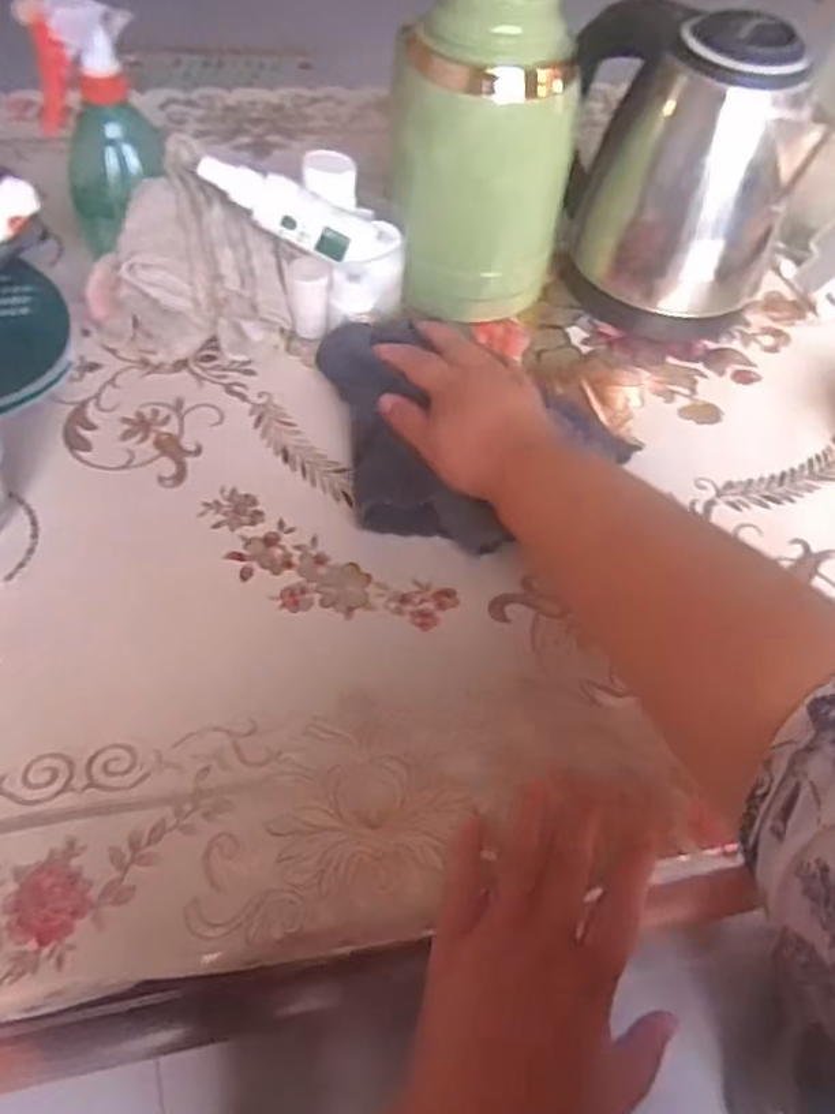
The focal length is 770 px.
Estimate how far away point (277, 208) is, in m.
0.480
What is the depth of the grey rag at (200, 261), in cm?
53.6
